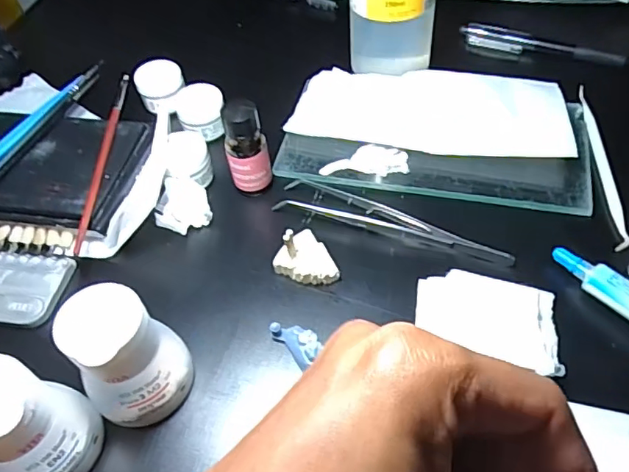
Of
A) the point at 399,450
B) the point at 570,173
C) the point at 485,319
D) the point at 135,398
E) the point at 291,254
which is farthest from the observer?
the point at 570,173

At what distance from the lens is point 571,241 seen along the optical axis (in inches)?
12.17

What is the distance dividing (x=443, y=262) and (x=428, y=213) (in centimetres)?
3.5

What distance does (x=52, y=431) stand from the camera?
231 mm

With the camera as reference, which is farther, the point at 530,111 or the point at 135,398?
the point at 530,111

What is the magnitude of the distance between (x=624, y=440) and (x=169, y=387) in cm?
20.9

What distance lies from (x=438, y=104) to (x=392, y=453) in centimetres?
30.4

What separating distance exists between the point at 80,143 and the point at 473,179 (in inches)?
10.38

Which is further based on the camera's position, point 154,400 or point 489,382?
point 154,400

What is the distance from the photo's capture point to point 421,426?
0.426 ft

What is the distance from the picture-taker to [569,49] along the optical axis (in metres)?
0.42

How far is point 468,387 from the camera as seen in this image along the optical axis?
0.14 m

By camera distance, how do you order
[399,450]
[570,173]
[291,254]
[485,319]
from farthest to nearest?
[570,173] > [291,254] > [485,319] > [399,450]

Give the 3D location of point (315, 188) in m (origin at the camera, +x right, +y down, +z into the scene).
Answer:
(0.001, -0.030, 0.351)

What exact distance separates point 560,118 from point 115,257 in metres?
0.30

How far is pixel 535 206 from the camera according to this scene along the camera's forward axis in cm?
32.6

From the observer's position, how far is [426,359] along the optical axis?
135 millimetres

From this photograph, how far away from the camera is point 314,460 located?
5.09 inches

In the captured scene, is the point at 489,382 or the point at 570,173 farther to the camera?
the point at 570,173

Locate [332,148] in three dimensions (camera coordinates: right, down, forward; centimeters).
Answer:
(1.2, -6.0, 37.2)

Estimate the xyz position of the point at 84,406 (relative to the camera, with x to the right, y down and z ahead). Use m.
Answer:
(-0.107, 0.080, 0.251)

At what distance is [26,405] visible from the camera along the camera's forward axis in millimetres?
213

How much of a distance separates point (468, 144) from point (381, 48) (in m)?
0.10
